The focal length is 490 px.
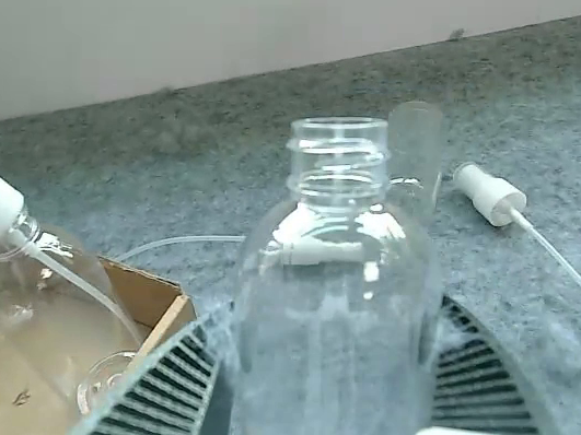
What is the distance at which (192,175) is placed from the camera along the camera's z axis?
342 mm

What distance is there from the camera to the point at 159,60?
41.6 centimetres

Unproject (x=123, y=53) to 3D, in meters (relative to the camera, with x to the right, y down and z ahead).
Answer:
(-0.137, -0.135, 0.406)

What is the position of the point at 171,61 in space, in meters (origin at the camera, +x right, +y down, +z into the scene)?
(-0.101, -0.131, 0.418)

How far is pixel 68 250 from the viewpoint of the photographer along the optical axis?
176 mm

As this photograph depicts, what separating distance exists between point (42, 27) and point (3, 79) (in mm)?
57

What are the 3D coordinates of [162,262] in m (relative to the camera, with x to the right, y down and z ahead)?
(-0.074, 0.026, 0.284)

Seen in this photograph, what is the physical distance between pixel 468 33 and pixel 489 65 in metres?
0.06

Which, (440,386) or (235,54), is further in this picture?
(235,54)

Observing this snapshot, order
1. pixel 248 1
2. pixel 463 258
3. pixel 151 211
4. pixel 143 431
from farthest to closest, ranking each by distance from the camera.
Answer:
pixel 248 1 → pixel 151 211 → pixel 463 258 → pixel 143 431

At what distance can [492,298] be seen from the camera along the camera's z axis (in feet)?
0.81

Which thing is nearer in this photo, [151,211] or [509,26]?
[151,211]

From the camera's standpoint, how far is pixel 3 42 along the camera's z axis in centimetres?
38.3

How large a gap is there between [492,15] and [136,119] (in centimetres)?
32.1

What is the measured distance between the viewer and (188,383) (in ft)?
0.33

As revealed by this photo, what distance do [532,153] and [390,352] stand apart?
268 mm

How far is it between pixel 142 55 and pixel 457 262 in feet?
0.99

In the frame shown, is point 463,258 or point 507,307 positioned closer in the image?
point 507,307

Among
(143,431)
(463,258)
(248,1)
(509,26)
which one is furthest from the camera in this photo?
(509,26)

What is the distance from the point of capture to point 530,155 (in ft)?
1.07

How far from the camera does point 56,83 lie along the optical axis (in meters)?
0.41

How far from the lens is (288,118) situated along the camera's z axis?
384 millimetres

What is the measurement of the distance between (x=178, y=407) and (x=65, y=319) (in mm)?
107
